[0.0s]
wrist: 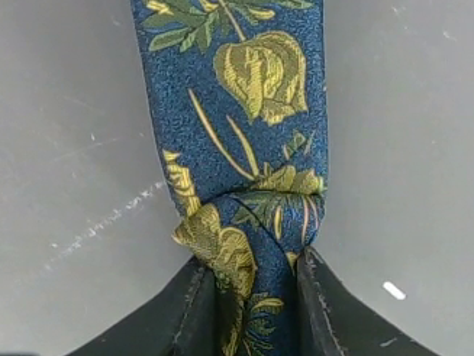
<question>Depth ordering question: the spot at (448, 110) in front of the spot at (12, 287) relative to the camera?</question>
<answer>Yes</answer>
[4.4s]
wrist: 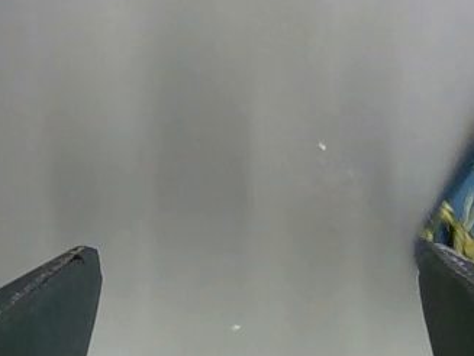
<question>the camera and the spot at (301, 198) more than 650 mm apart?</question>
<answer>No</answer>
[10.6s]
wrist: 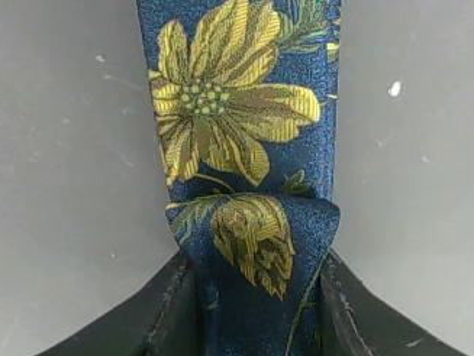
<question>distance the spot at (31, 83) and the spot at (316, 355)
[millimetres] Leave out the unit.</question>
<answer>90</answer>
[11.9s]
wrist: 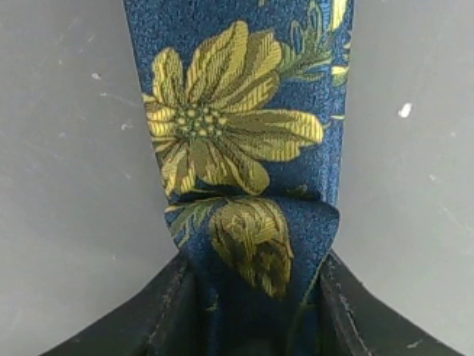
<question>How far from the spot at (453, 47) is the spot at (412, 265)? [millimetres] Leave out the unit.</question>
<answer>65</answer>
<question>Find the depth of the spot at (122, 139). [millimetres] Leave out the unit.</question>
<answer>130</answer>
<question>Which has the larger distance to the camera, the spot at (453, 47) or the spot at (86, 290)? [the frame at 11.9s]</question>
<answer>spot at (86, 290)</answer>
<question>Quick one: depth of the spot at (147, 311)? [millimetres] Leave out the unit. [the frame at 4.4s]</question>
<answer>241</answer>
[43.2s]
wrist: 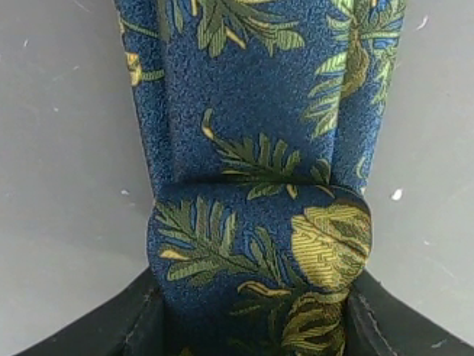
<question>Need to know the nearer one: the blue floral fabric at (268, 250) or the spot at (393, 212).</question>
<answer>blue floral fabric at (268, 250)</answer>
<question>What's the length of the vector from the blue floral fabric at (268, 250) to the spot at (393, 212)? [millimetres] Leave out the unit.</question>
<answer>51</answer>
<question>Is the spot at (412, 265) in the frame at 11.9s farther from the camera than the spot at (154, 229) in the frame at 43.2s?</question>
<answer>Yes</answer>
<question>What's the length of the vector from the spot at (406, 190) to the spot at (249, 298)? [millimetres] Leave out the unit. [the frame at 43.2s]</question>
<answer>53</answer>
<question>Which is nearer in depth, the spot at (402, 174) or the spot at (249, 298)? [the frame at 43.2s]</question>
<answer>spot at (249, 298)</answer>
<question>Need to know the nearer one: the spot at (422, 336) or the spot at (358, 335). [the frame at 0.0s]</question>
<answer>spot at (358, 335)</answer>
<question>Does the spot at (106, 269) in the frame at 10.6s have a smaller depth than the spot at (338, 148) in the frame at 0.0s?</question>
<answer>No</answer>
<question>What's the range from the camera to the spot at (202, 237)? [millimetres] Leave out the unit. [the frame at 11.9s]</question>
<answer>119</answer>
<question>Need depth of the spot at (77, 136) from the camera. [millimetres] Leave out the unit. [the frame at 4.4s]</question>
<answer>225</answer>
